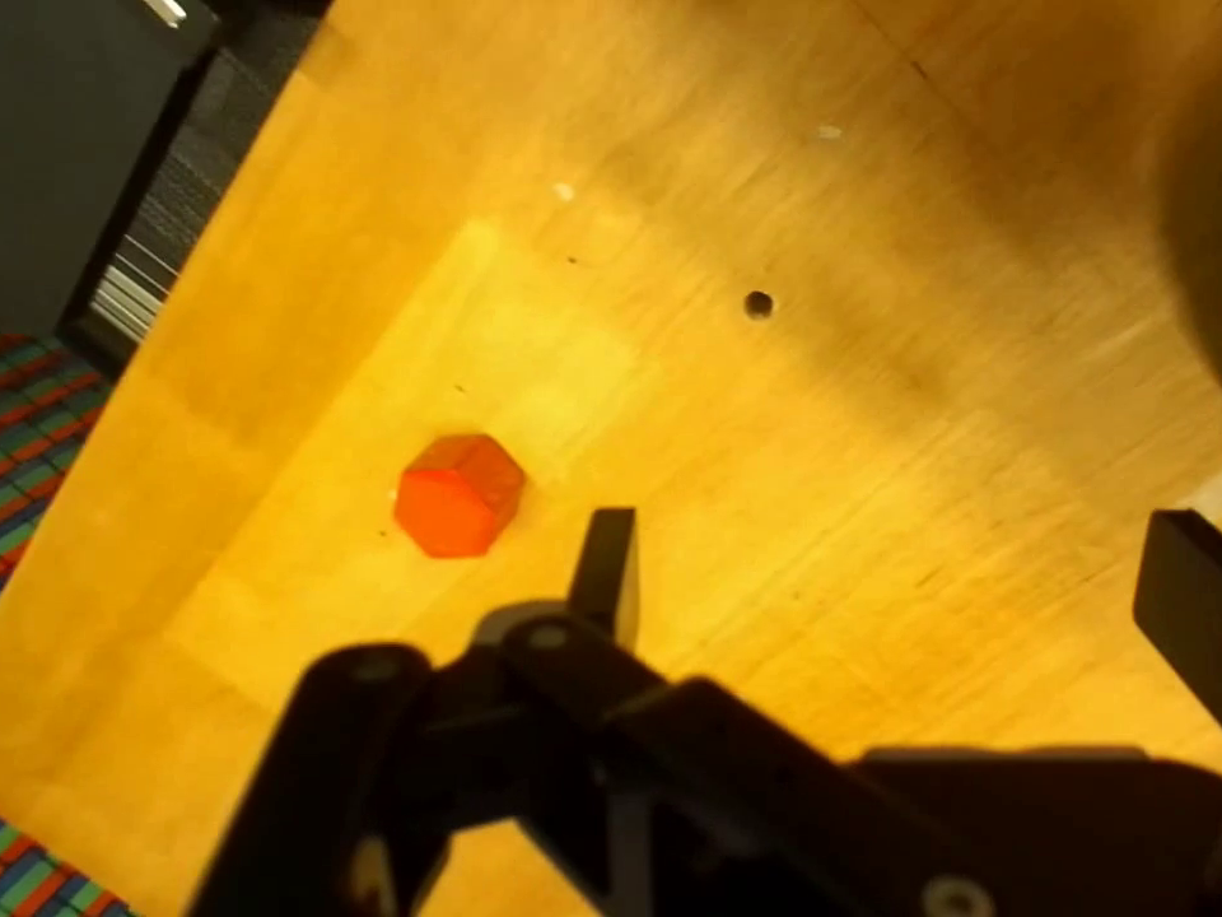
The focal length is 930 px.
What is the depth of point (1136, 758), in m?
0.097
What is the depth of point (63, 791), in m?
0.491
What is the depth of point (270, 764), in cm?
9.1
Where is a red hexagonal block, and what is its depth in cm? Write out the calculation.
Position in the image: (463, 475)
Edge pixels: (416, 540), (505, 451)
Size in the image = √((505 − 416)² + (540 − 451)²) = 126 px
Actual size ≈ 4.3 cm
Depth = focal length × actual size / size in the image = 930 × 4.3 / 126 = 31.7 cm
